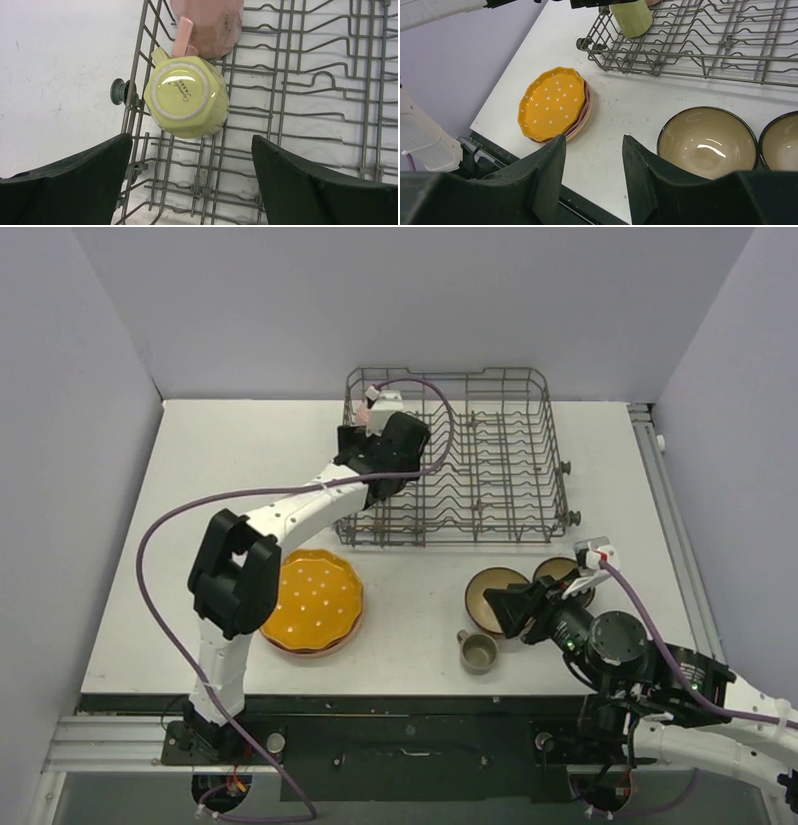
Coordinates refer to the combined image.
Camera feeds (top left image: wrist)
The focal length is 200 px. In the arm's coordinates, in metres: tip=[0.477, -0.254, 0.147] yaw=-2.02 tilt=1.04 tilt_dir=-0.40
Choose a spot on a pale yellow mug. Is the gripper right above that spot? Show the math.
Pale yellow mug: at (185, 94)
Where the gripper would land: (195, 139)
Gap right in the image ~ -0.006 m
Gap up in the image ~ 0.035 m
Image right, in the arm's axes = (cos(yaw), sin(yaw)) = (cos(-2.02), sin(-2.02)) = (-0.434, -0.901)
Image up, in the arm's axes = (-sin(yaw), cos(yaw)) = (0.901, -0.434)
Move = gap right * image right + gap up * image up = -0.006 * (-0.434, -0.901) + 0.035 * (0.901, -0.434) = (0.034, -0.010) m
New position = tip + move = (0.477, -0.254) + (0.034, -0.010) = (0.511, -0.264) m
Distance to move = sqrt(0.034**2 + (-0.010)**2) = 0.035 m
Lined up (within 0.02 m)? 0.035 >= 0.02, so no
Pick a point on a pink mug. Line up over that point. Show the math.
Pink mug: at (206, 21)
Where the gripper would land: (195, 139)
Gap right in the image ~ 0.011 m
Gap up in the image ~ 0.112 m
Image right, in the arm's axes = (cos(yaw), sin(yaw)) = (cos(-2.02), sin(-2.02)) = (-0.434, -0.901)
Image up, in the arm's axes = (-sin(yaw), cos(yaw)) = (0.901, -0.434)
Move = gap right * image right + gap up * image up = 0.011 * (-0.434, -0.901) + 0.112 * (0.901, -0.434) = (0.096, -0.059) m
New position = tip + move = (0.477, -0.254) + (0.096, -0.059) = (0.573, -0.313) m
Distance to move = sqrt(0.096**2 + (-0.059)**2) = 0.113 m
Lined up already (within 0.02 m)? 0.113 >= 0.02, so no
